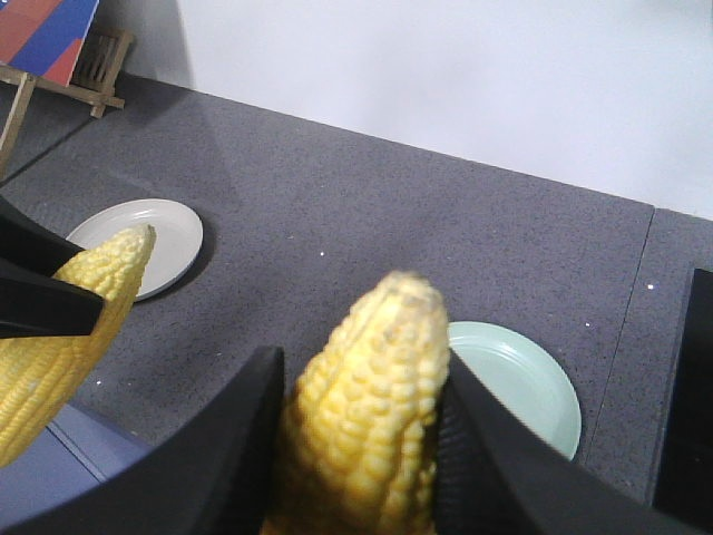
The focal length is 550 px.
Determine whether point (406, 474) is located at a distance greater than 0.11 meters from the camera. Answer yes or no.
No.

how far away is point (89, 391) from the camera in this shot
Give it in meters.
0.623 meters.

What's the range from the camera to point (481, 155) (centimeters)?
85.4 centimeters.

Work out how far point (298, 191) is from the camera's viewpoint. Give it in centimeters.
84.3 centimeters.

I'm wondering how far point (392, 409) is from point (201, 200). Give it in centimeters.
79.6 centimeters.

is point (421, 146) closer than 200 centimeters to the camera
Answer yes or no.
Yes.

